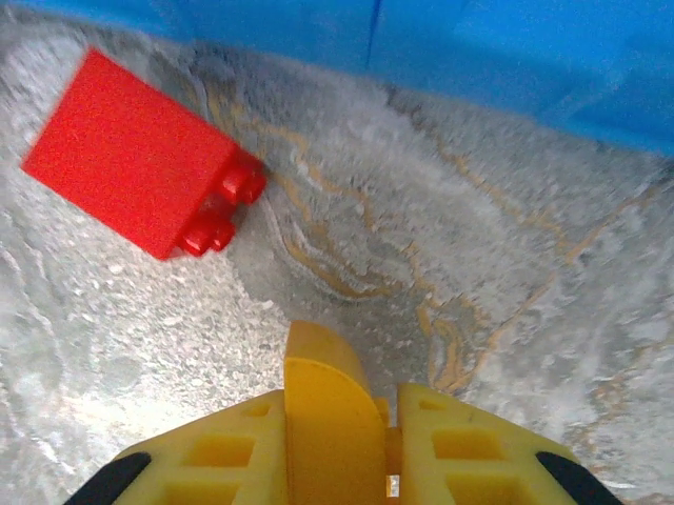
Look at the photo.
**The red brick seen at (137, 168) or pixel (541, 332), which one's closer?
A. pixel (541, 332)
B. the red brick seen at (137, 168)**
B

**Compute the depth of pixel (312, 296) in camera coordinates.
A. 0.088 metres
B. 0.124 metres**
B

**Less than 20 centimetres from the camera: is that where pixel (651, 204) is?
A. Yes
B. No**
A

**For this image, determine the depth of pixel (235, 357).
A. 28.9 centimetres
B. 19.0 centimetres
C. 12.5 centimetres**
C

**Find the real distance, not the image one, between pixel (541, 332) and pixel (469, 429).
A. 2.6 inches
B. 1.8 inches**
A

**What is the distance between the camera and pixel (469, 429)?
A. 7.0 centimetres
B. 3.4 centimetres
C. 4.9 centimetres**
A

